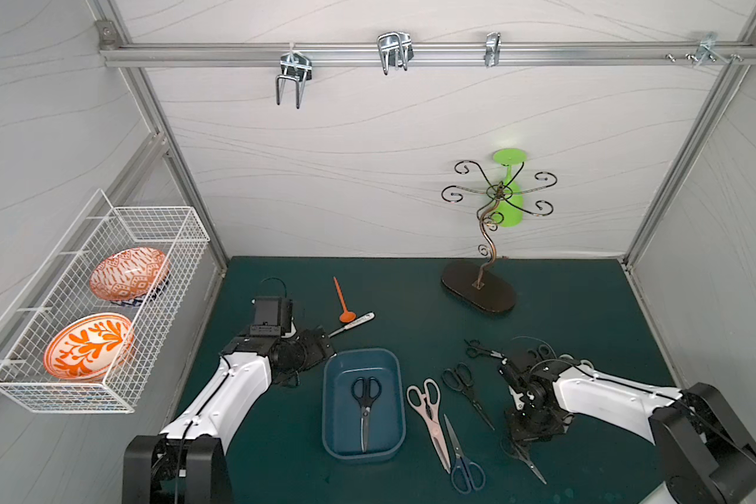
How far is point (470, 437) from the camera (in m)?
0.908
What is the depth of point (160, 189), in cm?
97.7
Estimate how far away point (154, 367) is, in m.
0.648
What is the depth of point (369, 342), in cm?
108.5
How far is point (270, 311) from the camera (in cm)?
70.3
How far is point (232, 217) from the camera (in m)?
1.148
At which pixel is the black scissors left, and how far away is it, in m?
(365, 391), 0.959 m
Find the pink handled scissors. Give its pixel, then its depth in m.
(425, 398), 0.957 m
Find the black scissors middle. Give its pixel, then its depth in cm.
(459, 379), 98.6 cm
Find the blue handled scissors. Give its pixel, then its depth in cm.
(468, 474), 84.9 cm
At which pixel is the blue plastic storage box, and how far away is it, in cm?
(363, 406), 94.3 cm
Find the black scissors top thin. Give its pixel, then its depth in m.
(475, 348), 1.044 m
